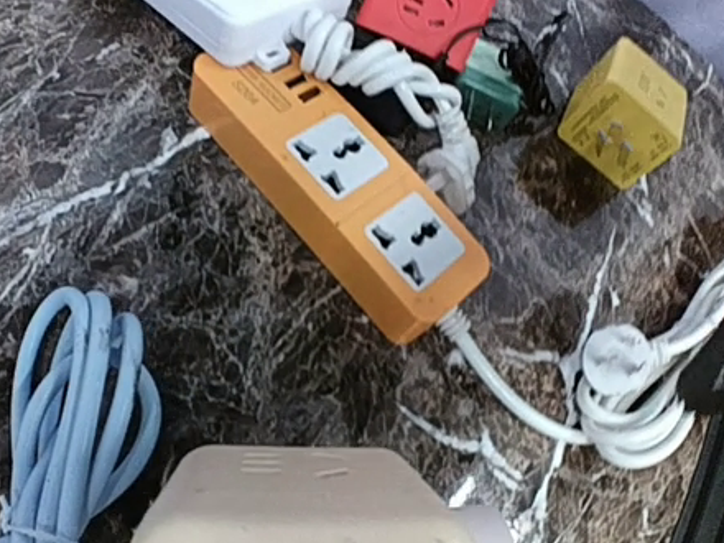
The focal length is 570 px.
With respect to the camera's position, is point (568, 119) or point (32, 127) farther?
point (568, 119)

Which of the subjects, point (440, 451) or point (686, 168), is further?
point (686, 168)

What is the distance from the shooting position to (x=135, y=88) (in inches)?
10.04

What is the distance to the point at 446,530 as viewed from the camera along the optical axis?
3.14 inches

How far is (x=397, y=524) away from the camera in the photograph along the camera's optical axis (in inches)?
3.13

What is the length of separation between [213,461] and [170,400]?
10.9 cm

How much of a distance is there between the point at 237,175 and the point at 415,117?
8.6cm

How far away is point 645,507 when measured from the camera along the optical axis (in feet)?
0.85

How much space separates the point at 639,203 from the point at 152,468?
32.6cm

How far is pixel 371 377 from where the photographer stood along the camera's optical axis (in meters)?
0.24

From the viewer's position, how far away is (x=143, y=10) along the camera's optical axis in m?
0.28

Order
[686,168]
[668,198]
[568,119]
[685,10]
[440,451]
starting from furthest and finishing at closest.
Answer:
[685,10]
[686,168]
[668,198]
[568,119]
[440,451]

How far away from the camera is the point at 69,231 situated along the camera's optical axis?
0.22 m

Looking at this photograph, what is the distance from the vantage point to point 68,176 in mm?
227

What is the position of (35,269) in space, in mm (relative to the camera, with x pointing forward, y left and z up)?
(207, 135, 3)

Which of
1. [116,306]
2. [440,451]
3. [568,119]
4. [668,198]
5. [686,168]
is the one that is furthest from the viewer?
[686,168]

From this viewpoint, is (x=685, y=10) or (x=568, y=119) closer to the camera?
(x=568, y=119)

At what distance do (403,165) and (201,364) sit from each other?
12.1cm

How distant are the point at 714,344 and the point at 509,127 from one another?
210 millimetres

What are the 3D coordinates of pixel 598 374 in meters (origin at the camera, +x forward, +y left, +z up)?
(0.248, -0.112, -0.046)

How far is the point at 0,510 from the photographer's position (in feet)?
0.55

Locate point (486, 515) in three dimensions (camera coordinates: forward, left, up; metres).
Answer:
(0.113, -0.028, -0.052)

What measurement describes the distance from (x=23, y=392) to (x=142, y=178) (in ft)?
0.36
